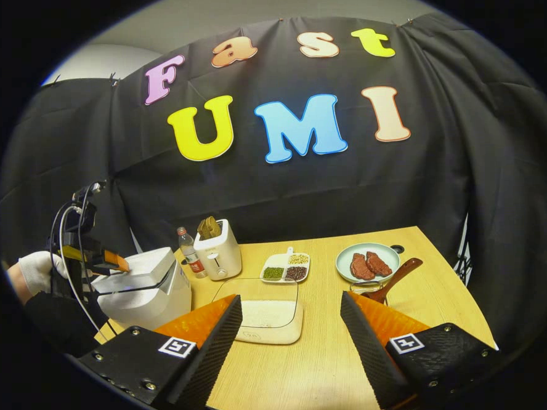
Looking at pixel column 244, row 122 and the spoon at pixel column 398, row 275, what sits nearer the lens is the spoon at pixel column 398, row 275.
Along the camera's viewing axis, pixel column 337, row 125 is 71.6 cm out.
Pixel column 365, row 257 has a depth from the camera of 55.6 cm.
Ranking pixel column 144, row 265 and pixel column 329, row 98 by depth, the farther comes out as pixel column 329, row 98.
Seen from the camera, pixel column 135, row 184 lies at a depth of 88.7 cm.
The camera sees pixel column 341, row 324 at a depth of 34.7 cm.
